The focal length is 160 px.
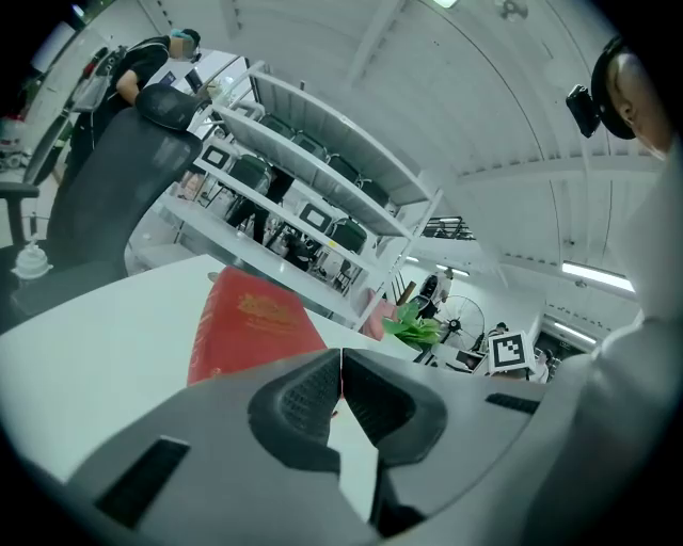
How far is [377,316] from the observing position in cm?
184.1

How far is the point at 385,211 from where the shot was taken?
1.236 m

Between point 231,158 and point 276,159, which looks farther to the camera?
point 276,159

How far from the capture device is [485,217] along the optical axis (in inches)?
90.12

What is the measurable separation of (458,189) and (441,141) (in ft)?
2.538

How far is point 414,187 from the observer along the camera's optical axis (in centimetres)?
136.2

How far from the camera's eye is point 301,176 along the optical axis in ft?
4.859

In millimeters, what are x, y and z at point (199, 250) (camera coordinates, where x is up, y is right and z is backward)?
(214, -1702, -1551)

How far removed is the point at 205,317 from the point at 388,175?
5.599 feet

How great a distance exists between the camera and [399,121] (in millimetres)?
1651

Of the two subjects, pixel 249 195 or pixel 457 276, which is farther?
pixel 457 276

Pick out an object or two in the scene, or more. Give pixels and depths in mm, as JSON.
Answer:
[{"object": "plant", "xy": [415, 325], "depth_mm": 380}]

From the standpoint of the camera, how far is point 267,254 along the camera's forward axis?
1543mm

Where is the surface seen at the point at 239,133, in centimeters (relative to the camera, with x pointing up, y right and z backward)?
(122.4, -93.7, -107.1)

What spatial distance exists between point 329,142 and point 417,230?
1228 millimetres

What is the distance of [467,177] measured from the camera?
181.6 cm

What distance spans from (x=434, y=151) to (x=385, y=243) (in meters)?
1.601
